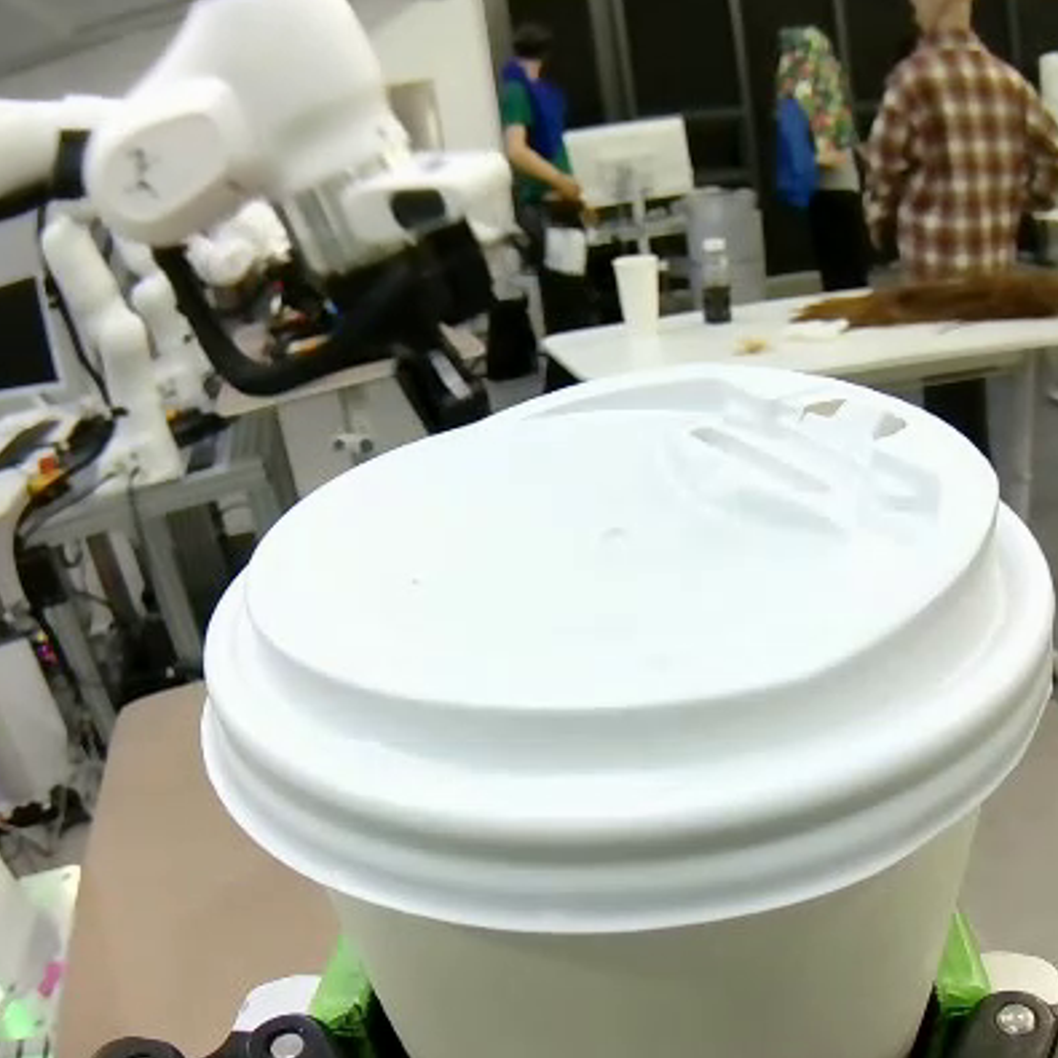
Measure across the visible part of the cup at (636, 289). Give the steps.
True size ≈ 15.3 cm
Edges: (636, 255), (636, 328)
Size in the image = 328 - 255 = 73 px
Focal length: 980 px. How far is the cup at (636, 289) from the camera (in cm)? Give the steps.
Distance from the camera = focal length × true size / size in the image = 980 × 15.3 / 73 = 205.4 cm
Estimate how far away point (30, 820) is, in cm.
226.6
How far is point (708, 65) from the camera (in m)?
5.638
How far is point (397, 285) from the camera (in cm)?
50.8
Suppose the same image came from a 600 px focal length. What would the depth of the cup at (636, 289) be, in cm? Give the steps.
Distance from the camera = focal length × true size / size in the image = 600 × 15.3 / 73 = 125.8 cm
